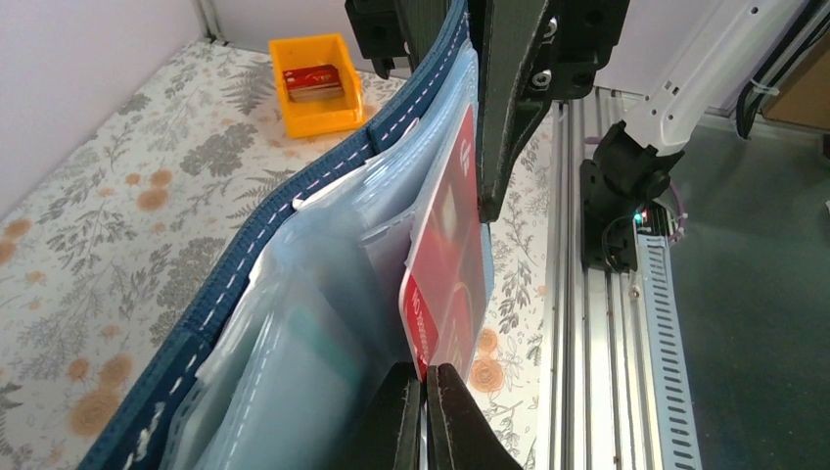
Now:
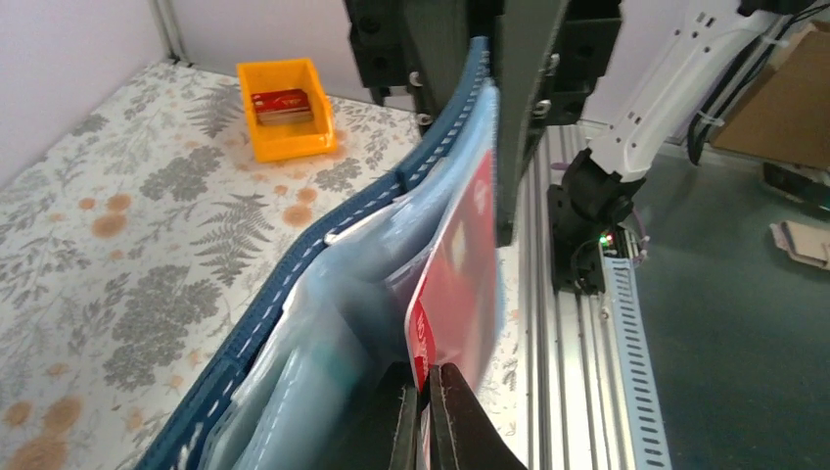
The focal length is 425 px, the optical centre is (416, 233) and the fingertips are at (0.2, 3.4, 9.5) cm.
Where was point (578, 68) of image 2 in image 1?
[587, 36]
